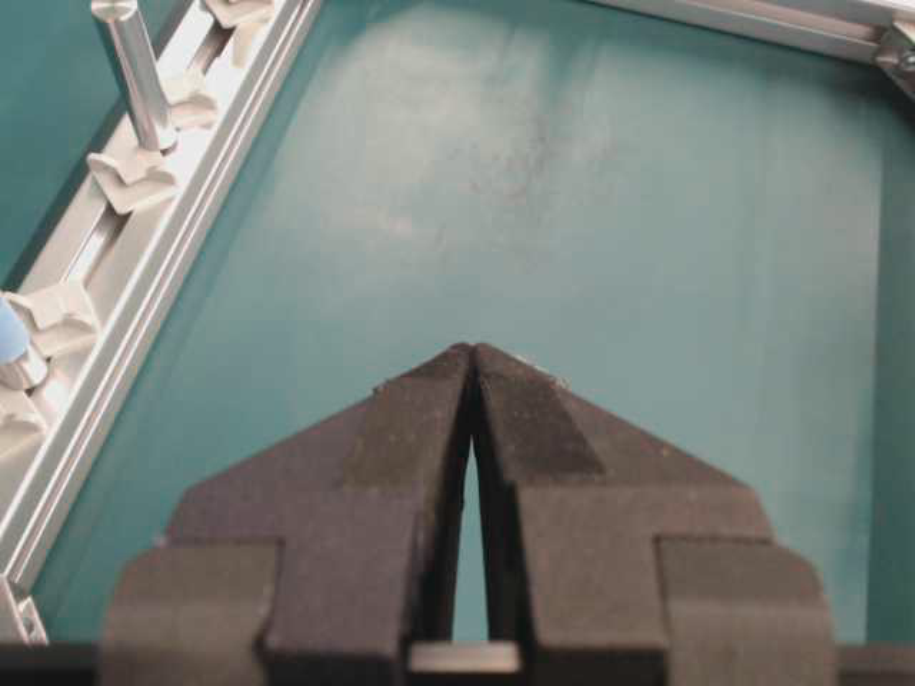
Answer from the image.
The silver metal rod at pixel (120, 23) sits twenty-three centimetres from the camera.
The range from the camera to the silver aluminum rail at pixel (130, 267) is twenty-five centimetres.
